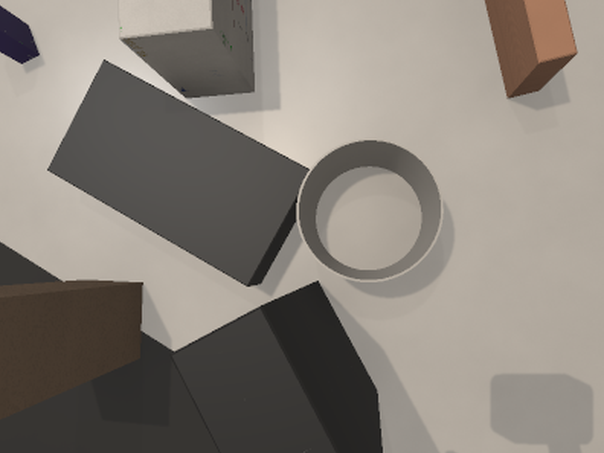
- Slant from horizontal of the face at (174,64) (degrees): 90
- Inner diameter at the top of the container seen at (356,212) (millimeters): 78
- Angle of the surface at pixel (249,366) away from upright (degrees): 90
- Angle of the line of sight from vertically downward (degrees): 7
